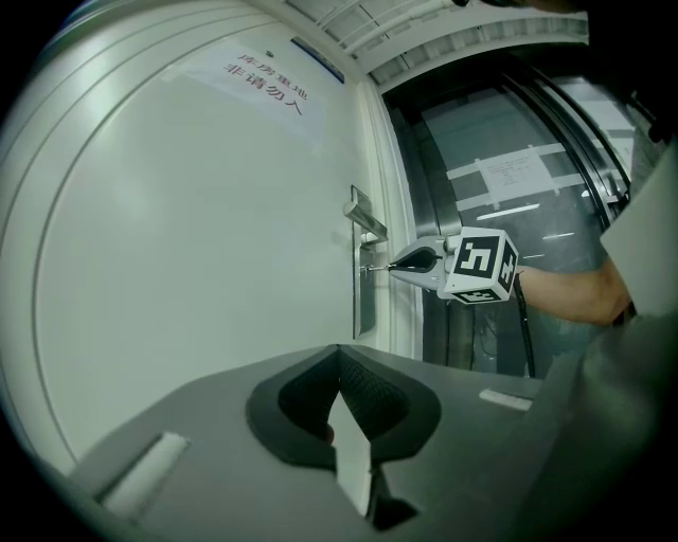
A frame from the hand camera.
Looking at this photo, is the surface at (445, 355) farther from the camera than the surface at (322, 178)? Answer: Yes
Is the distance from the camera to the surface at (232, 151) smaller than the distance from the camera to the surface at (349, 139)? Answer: Yes
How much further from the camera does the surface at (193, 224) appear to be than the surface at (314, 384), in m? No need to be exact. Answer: About 0.05 meters
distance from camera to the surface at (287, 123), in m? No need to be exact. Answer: About 0.22 meters
